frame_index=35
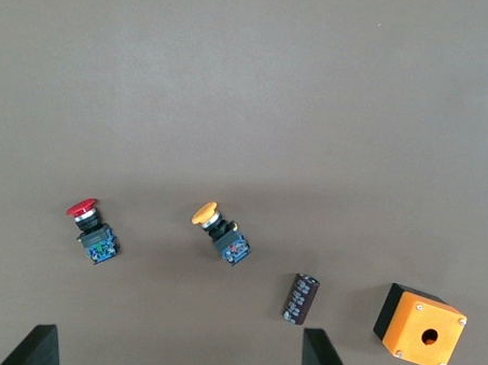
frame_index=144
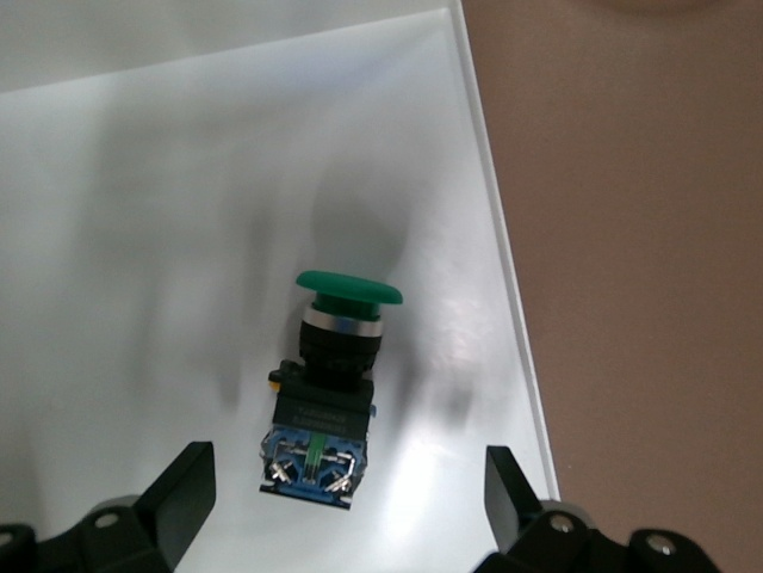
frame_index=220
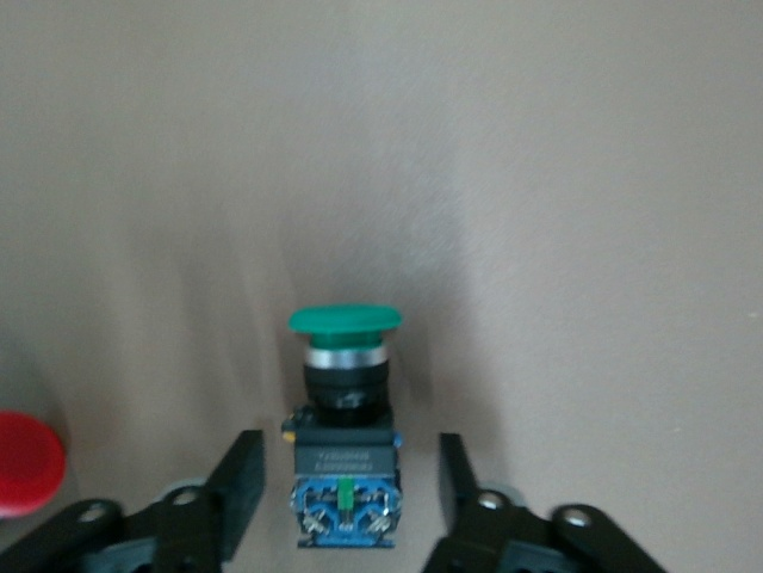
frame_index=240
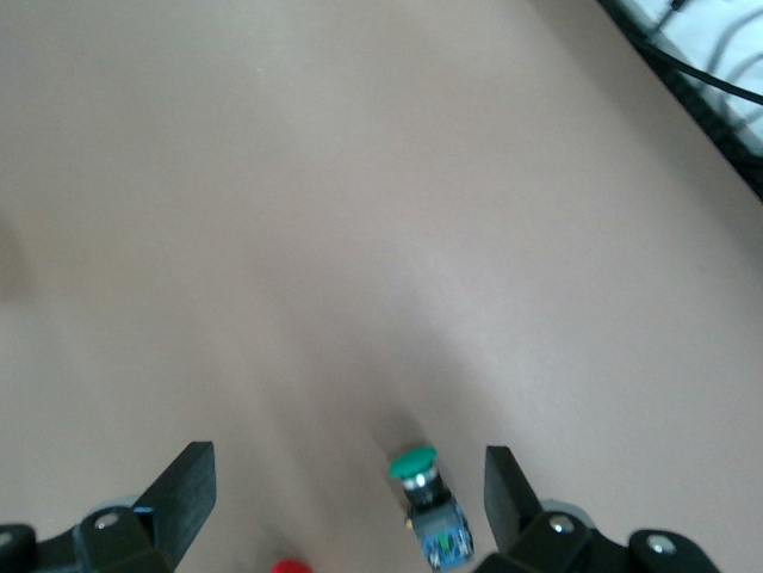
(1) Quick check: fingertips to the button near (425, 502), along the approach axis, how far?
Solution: 15.3 cm
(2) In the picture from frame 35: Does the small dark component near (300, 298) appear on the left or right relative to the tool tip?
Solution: right
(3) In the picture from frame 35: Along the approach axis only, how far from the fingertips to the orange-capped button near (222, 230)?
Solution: 36.1 cm
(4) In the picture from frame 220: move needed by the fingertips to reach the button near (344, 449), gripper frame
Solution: 0.2 cm to the left, 0.9 cm up, 1.3 cm back
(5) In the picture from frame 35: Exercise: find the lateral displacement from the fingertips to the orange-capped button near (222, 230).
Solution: 2.8 cm to the right
